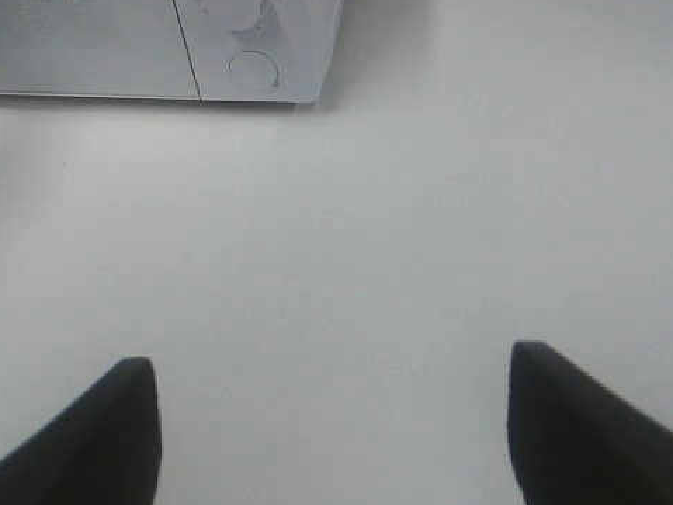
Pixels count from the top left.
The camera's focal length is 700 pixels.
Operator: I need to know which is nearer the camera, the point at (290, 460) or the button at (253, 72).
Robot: the point at (290, 460)
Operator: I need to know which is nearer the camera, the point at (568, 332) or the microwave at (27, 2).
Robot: the point at (568, 332)
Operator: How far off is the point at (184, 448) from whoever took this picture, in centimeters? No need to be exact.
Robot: approximately 38cm
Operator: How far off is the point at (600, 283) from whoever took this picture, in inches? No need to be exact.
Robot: approximately 17in
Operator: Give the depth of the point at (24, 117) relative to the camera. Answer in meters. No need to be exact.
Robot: approximately 0.55m
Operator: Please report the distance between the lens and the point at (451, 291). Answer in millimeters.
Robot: approximately 427mm
